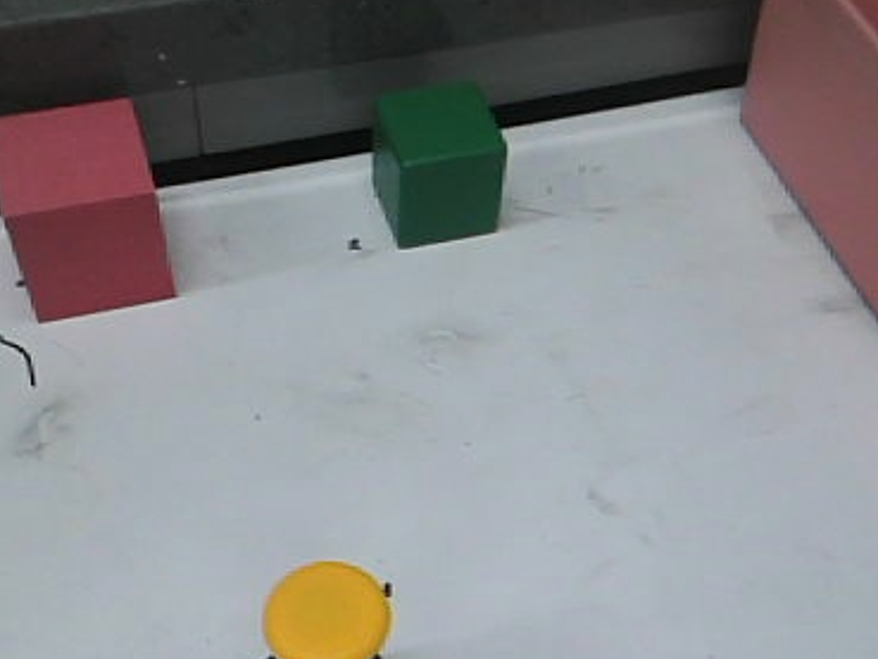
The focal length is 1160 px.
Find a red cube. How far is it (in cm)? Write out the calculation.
Position in the image: (74, 186)
Endpoints: (59, 108), (100, 311)
Apparent span = √((100 − 59)² + (311 − 108)²) = 207 px
True span ≈ 8.3 cm
Distance from the camera = focal length × true span ÷ apparent span = 1160 × 8.3 ÷ 207 = 46.5 cm
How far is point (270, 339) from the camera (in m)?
0.501
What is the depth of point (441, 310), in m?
0.516
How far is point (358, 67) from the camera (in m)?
0.533
